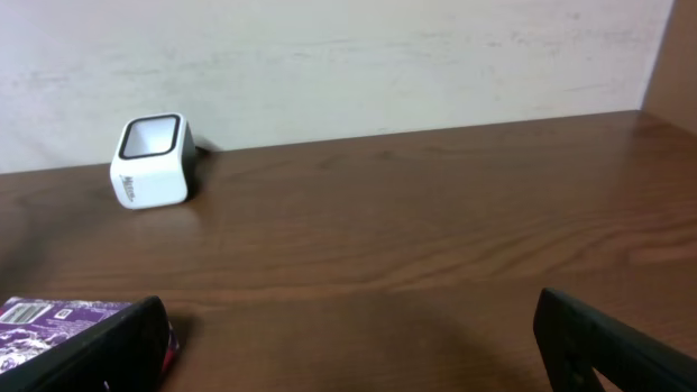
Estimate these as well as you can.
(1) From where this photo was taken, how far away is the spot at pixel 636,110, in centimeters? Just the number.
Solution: 62.4
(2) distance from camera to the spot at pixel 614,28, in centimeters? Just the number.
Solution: 54.8
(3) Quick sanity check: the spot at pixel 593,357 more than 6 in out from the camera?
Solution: No.
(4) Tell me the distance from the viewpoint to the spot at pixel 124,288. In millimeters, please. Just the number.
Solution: 349
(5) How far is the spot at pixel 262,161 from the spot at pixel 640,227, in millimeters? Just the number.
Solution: 482
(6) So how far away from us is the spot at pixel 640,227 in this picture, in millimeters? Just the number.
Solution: 368
